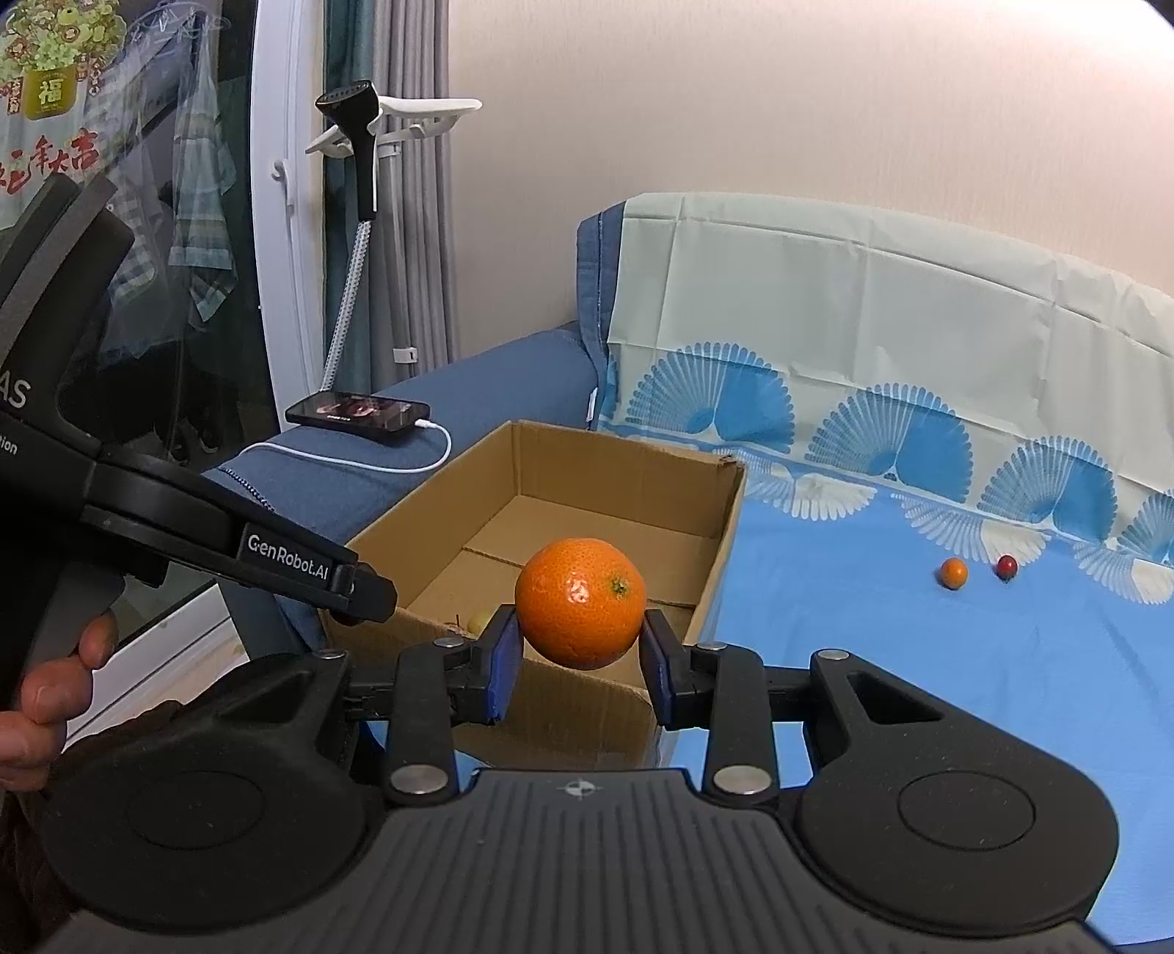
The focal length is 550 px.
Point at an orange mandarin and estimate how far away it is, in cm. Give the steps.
Pixel: (582, 604)
Opposite edges: (564, 667), (595, 538)
Apparent span = √((595 - 564)² + (667 - 538)²) = 133 px
Physical span ≈ 3.4 cm
Distance = focal length · physical span / apparent span = 550 · 3.4 / 133 = 14.1 cm
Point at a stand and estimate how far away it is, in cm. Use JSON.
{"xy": [428, 108], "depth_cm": 70.9}
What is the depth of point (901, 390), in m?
0.71
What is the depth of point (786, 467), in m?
0.82
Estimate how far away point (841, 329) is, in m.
0.73
